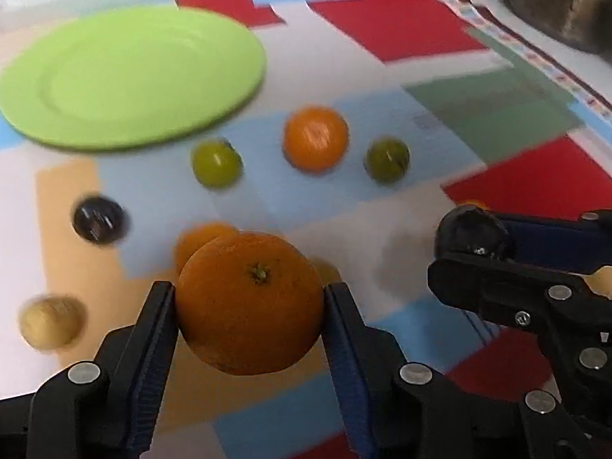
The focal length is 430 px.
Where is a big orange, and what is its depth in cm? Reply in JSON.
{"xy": [247, 294], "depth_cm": 10.0}
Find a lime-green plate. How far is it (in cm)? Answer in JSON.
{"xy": [135, 76], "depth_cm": 33.1}
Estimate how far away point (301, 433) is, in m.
0.15
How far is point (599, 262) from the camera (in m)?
0.11
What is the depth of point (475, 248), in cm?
12.8
